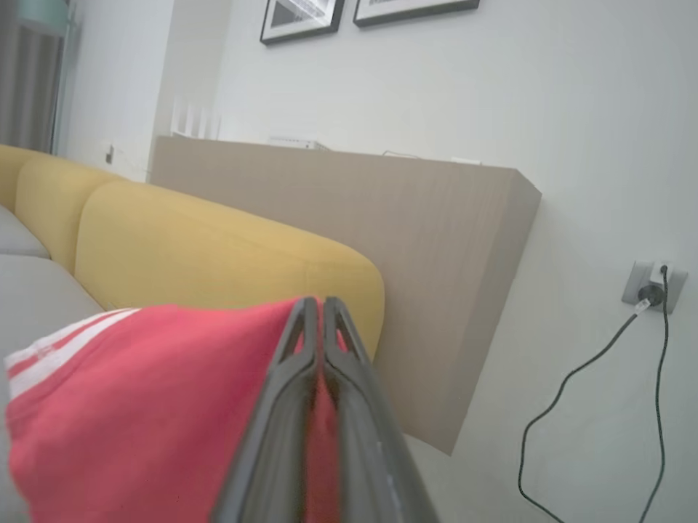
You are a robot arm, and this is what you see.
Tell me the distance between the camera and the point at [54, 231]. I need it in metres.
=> 1.30 m
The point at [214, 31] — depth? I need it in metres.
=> 1.64 m
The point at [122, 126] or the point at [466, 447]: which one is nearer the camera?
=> the point at [466, 447]
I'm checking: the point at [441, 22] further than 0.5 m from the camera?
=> yes
